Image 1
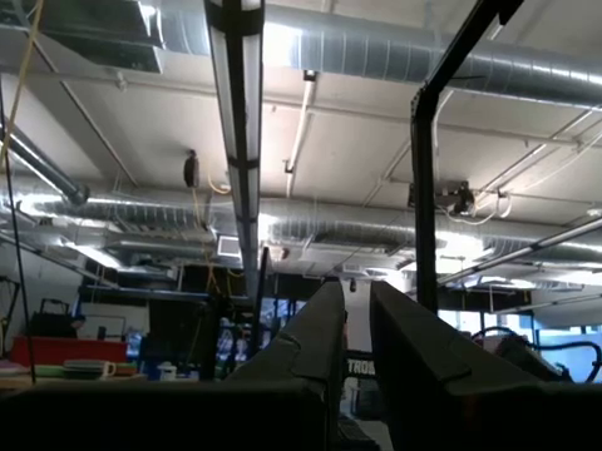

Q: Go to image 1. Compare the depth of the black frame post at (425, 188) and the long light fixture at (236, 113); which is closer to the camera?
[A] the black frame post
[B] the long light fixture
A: [A]
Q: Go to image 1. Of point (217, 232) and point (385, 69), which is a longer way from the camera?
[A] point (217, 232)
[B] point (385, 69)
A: [A]
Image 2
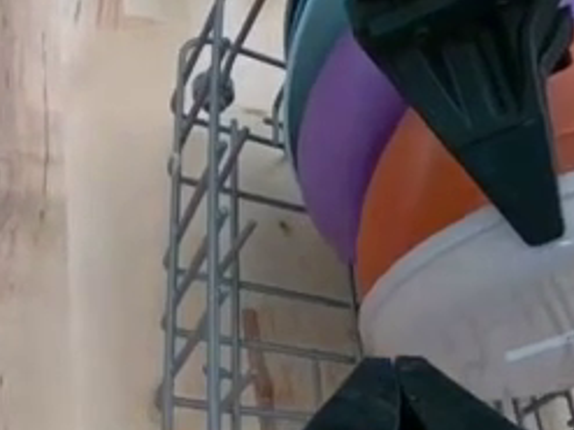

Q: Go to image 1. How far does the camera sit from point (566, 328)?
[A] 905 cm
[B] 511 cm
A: [B]
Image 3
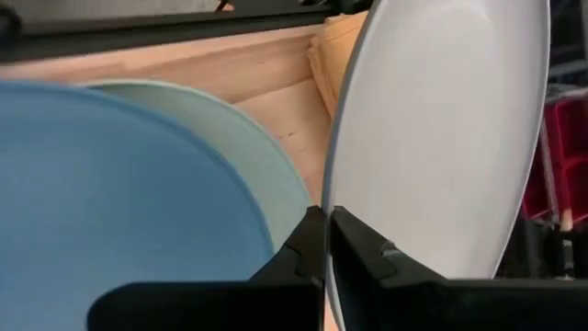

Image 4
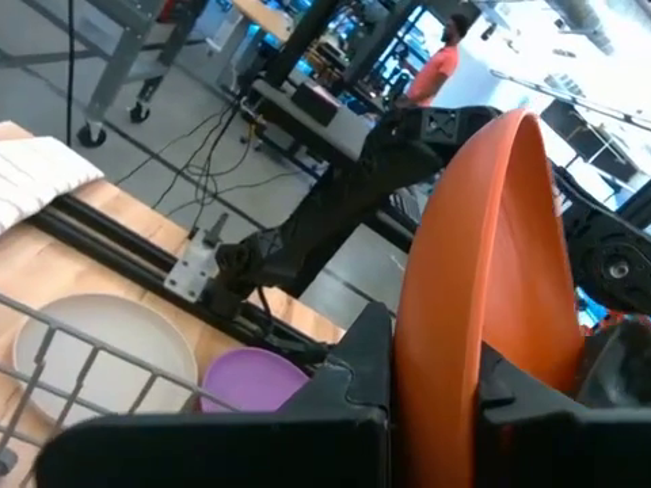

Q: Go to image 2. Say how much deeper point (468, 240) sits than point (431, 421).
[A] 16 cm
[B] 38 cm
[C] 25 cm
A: [A]
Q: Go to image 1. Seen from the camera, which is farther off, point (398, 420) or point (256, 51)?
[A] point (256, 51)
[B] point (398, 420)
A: [A]
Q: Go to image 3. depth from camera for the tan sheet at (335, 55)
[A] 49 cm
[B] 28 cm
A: [B]
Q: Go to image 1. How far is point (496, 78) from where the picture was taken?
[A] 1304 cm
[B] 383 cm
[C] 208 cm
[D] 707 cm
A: [C]
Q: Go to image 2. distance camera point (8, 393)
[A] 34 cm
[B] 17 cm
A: [A]
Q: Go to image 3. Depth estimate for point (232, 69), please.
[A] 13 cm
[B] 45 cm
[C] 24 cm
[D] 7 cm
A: [C]
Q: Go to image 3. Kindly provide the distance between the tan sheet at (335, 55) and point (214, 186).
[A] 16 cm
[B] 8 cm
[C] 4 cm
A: [A]
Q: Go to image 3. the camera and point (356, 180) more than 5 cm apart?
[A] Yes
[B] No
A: [A]
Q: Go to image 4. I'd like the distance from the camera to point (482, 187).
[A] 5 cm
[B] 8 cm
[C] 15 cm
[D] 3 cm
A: [B]
